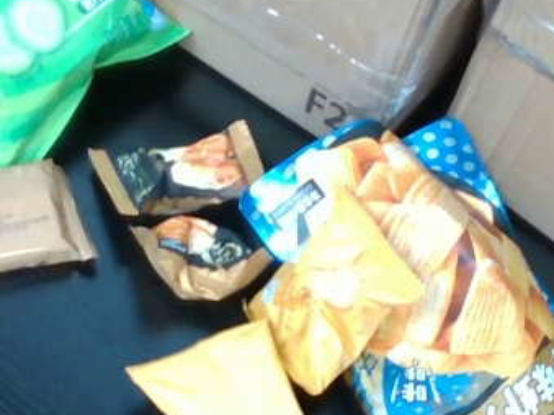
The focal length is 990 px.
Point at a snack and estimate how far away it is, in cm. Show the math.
Location: (208, 172)
Opposite edges: (105, 187), (259, 157)
Size in the image = √((259 - 105)² + (187 - 157)²) = 157 px
True size ≈ 8.3 cm
Depth = focal length × true size / size in the image = 990 × 8.3 / 157 = 52.3 cm
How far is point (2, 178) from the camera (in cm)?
50.0
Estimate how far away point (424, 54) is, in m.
0.49
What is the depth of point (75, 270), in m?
0.50
